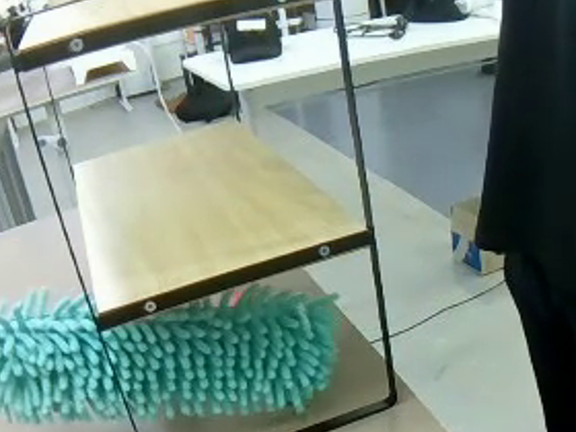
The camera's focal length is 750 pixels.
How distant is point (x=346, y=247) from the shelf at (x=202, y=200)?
Looks like 17.4 cm.

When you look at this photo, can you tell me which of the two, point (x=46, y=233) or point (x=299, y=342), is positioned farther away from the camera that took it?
Point (x=46, y=233) lies farther out.

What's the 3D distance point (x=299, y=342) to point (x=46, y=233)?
approx 68.3 cm

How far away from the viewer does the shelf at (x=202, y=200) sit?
That's 65.7 cm.

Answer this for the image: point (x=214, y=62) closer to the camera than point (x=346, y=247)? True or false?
false

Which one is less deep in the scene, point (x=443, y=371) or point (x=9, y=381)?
The closer one is point (x=9, y=381).

